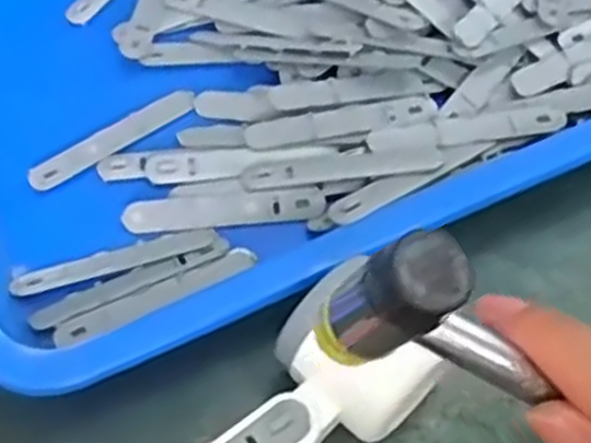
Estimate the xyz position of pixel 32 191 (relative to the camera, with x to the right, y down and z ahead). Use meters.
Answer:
(-0.130, -0.015, 0.406)

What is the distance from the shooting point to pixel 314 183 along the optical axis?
404 millimetres

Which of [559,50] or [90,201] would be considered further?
[559,50]

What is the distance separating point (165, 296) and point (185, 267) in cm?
1.7

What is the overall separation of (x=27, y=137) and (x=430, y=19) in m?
0.22

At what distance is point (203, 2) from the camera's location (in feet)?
1.51

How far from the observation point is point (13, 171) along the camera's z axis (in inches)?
16.16

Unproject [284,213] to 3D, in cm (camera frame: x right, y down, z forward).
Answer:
(-0.6, -0.4, 40.2)

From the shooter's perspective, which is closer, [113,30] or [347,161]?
[347,161]

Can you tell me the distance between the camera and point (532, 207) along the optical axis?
0.42 m

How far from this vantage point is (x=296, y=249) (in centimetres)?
39.2

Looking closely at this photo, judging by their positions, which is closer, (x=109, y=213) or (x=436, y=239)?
(x=436, y=239)

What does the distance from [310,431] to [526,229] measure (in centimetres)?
16.0

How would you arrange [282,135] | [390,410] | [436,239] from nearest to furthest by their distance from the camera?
[436,239]
[390,410]
[282,135]

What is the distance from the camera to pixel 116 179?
410mm

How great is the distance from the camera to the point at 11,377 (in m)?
0.33

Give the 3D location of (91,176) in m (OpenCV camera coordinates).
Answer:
(-0.101, -0.022, 0.411)

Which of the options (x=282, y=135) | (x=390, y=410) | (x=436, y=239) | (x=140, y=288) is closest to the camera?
(x=436, y=239)

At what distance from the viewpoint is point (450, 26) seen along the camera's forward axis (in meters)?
0.45

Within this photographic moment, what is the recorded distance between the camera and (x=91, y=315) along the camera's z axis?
1.198 feet

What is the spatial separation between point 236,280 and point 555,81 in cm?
19.6

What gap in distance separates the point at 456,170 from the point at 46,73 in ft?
0.71

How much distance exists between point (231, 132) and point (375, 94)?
7.6 centimetres
